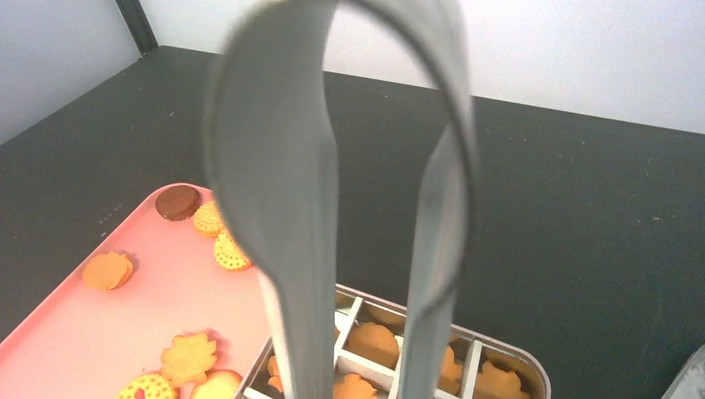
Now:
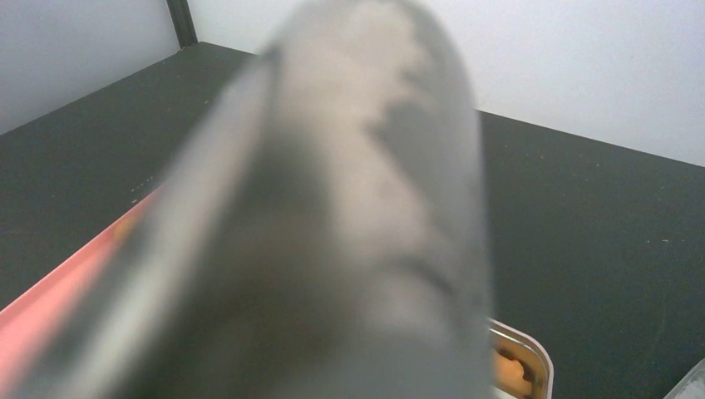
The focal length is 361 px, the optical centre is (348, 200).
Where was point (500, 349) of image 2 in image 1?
[495, 361]
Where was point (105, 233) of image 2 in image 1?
[76, 274]
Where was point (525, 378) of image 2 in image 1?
[522, 390]
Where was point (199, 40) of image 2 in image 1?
[160, 44]
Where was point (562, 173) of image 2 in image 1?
[547, 155]
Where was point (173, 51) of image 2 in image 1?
[133, 59]
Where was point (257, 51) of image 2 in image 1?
[219, 52]
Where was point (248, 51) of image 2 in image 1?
[211, 51]
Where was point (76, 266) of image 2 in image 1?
[47, 315]
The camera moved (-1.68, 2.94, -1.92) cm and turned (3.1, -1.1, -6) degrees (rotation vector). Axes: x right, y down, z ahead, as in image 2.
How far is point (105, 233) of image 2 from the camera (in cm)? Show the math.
In image 1: (76, 274)
Lens distortion: small
With the camera's turn undone = (76, 274) rotated by (-3.1, 1.1, 6) degrees = (77, 265)
Shift in y = 265 − 233 = 32 px
Pixels from centre = 265 − 200 = 65 px
Depth = (focal length × move down − pixels from centre × move ahead) / shift = (361 × 2.94 − 65 × (-1.92)) / 32 = (1061.34 − (-124.8)) / 32 = 1186.14 / 32 = 37.1 cm
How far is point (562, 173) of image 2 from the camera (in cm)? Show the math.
In image 1: (547, 155)
Lens distortion: small
With the camera's turn undone = (547, 155) rotated by (-3.1, 1.1, 6) degrees = (558, 196)
Shift in y = 196 − 173 = 23 px
Pixels from centre = 196 − 200 = -4 px
Depth = (focal length × move down − pixels from centre × move ahead) / shift = (361 × 2.94 − (-4) × (-1.92)) / 23 = (1061.34 − 7.68) / 23 = 1053.66 / 23 = 45.8 cm
